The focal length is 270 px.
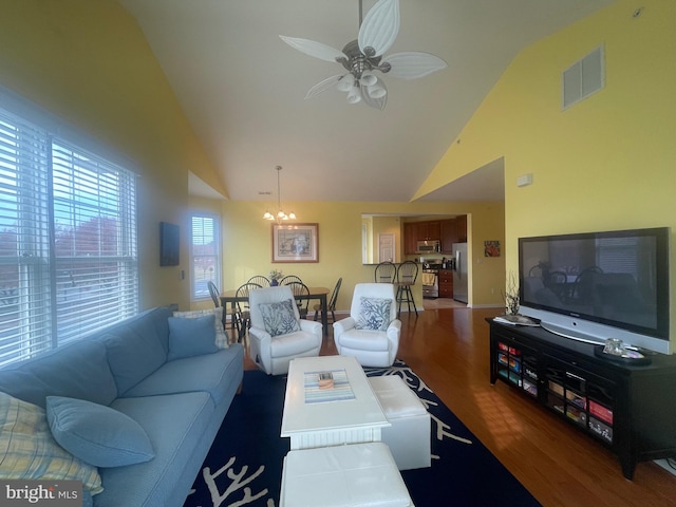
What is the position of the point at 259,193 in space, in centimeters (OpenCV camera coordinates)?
(-159, -121, 545)

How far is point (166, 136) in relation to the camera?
119 inches

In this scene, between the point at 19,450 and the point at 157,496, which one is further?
the point at 157,496

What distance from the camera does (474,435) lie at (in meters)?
1.92

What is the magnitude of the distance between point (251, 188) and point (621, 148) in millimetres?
4995

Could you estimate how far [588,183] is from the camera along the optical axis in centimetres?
221

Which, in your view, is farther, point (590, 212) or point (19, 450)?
point (590, 212)

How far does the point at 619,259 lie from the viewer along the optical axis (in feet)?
6.00

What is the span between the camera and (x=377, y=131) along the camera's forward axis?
392cm

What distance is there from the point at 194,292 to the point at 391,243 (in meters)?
5.45

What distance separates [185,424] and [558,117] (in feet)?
12.0

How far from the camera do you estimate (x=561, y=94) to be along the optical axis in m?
2.41

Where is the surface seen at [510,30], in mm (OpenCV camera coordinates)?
(1615, -2089, 2521)

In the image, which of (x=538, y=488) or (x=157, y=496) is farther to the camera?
(x=538, y=488)

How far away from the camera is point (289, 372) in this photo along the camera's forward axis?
6.48 ft

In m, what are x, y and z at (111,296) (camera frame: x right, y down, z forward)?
(-1.87, 0.35, 2.23)

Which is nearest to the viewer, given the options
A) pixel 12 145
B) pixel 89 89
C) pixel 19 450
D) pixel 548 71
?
pixel 19 450

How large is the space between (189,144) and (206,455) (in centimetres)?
354

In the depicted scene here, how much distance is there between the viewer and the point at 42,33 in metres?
1.58

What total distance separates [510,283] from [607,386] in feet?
4.90

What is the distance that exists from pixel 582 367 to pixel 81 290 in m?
3.51

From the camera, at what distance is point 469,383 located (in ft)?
8.75

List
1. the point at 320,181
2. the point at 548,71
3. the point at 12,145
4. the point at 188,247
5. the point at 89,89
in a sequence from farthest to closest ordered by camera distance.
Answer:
the point at 320,181, the point at 188,247, the point at 548,71, the point at 89,89, the point at 12,145
